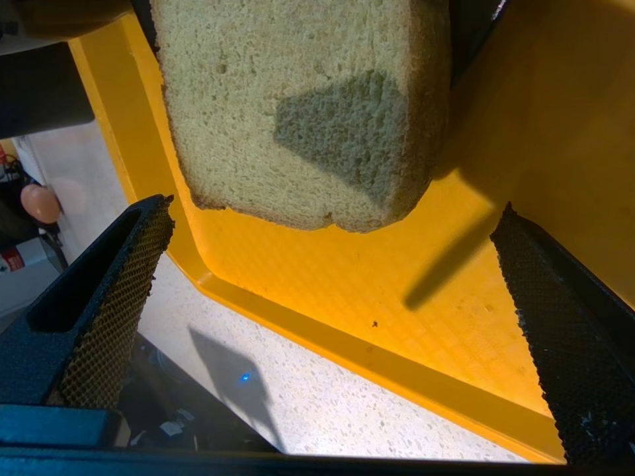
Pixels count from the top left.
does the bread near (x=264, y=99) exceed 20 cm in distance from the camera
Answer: no
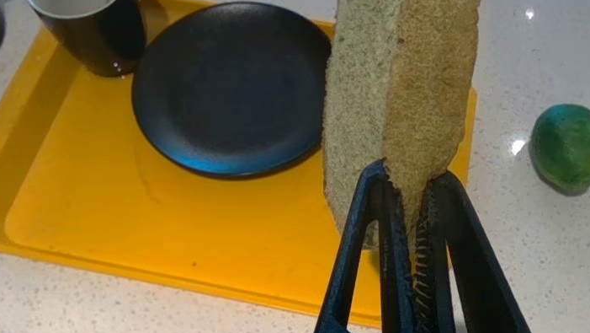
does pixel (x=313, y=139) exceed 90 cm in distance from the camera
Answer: no
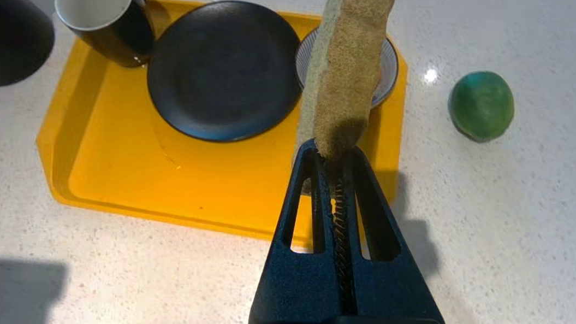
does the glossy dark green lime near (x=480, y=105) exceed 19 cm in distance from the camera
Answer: yes
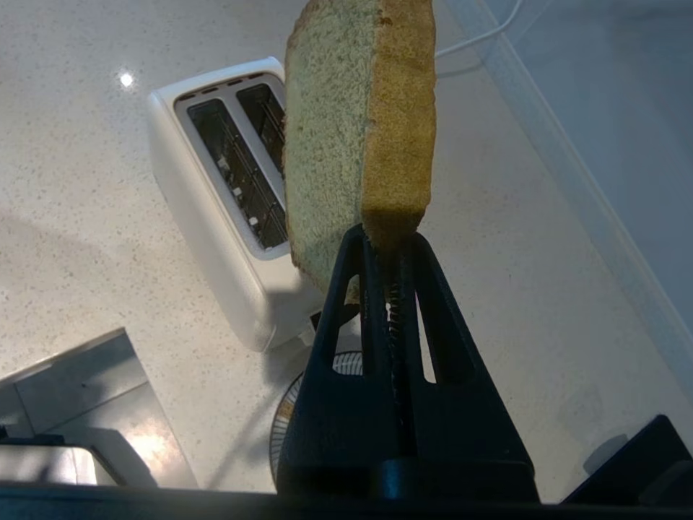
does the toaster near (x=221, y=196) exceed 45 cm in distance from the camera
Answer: no
